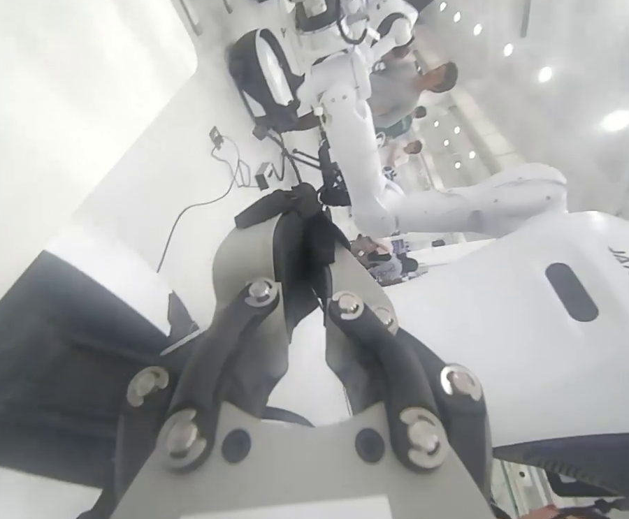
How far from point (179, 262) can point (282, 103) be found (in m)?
1.464

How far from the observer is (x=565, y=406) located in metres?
0.315

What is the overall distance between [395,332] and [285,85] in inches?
101.45

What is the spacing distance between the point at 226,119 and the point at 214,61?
392 mm

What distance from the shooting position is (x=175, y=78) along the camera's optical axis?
1.644ft

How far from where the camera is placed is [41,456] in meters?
0.560

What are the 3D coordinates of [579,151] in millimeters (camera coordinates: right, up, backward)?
(4086, 1696, -4681)

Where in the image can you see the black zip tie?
[258,215]

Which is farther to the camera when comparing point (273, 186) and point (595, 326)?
point (273, 186)

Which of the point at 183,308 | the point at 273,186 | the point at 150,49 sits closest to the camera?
the point at 150,49

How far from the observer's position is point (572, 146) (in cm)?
471.9

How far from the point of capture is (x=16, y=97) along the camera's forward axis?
0.274 metres

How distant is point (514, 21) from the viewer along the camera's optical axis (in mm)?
4716

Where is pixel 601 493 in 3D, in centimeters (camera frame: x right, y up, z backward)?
(37.4, -29.9, -45.1)

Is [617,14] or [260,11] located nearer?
[260,11]

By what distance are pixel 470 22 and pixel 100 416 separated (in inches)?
290.18

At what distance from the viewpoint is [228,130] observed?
1.971 meters

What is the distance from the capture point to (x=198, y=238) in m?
1.559
